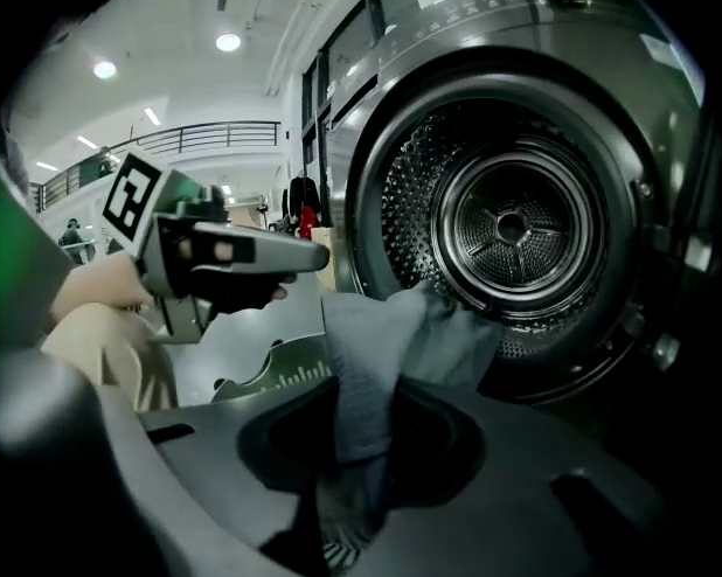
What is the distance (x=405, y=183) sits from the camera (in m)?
0.504

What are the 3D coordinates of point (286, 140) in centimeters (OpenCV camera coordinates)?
(-177.0, -352.4, 327.7)

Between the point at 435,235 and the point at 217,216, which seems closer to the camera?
the point at 217,216

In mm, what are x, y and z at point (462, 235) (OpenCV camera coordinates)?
(391, -207, 611)

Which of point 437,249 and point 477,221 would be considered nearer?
point 477,221

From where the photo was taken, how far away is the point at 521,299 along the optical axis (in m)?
0.460

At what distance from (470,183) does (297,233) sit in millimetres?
2891

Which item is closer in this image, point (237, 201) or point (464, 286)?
point (464, 286)

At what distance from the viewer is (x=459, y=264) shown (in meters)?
0.629

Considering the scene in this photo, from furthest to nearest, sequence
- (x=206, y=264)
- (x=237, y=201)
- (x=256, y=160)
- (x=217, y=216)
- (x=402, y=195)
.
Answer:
(x=237, y=201) → (x=256, y=160) → (x=402, y=195) → (x=217, y=216) → (x=206, y=264)

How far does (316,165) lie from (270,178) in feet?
7.149

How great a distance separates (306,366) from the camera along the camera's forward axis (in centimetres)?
29.7

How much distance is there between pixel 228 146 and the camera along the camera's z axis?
3.023 meters

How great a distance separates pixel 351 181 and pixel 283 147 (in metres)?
5.360

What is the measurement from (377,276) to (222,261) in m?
0.299

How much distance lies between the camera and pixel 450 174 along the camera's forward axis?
1.722 ft

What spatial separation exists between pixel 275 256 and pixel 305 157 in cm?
442.9

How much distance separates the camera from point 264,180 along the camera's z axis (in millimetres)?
4164

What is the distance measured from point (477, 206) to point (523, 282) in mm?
309

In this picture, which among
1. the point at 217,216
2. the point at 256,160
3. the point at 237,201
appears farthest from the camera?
the point at 237,201

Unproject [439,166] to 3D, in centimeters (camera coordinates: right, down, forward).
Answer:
(27.0, -42.0, 50.2)

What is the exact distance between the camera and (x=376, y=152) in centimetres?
26.0

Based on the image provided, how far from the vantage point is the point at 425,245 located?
0.661m
